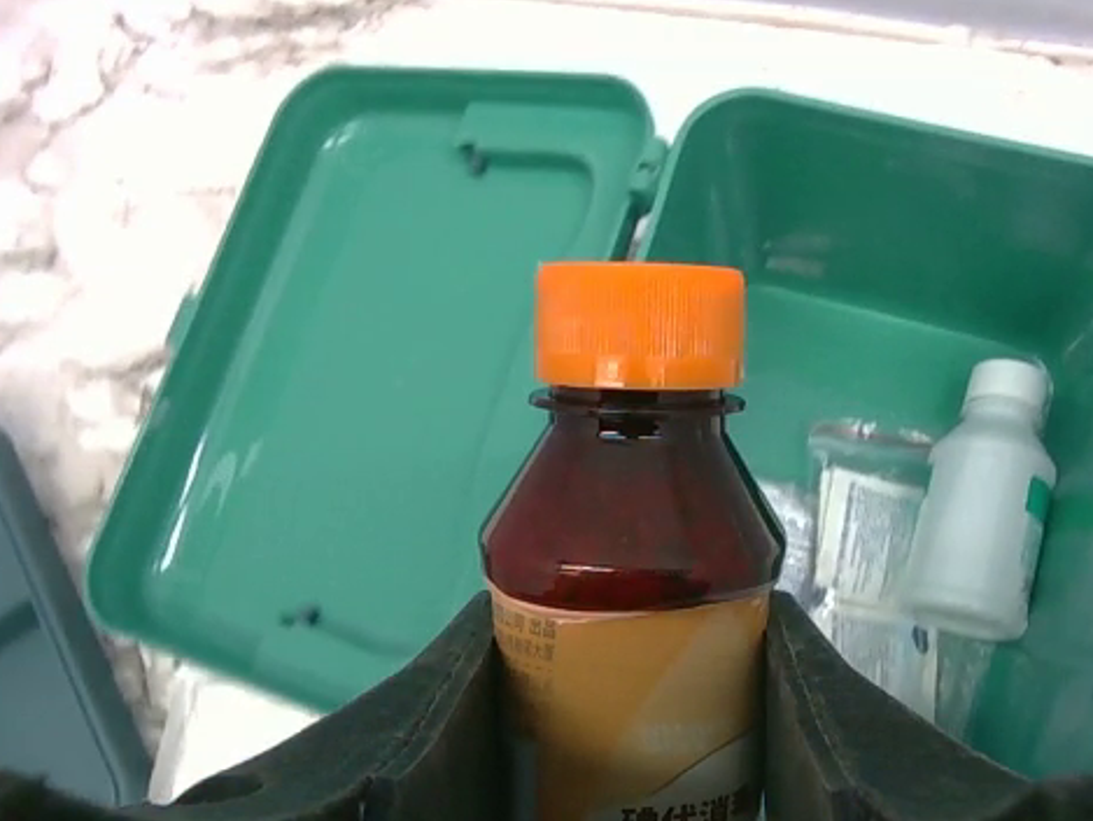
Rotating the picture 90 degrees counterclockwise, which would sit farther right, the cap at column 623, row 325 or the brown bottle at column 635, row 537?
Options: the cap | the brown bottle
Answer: the brown bottle
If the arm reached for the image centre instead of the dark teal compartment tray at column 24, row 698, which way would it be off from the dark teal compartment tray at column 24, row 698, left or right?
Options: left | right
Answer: right
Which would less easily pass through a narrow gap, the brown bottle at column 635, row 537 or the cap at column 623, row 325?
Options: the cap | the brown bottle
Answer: the brown bottle
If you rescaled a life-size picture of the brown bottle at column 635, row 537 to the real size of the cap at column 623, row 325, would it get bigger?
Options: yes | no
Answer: no
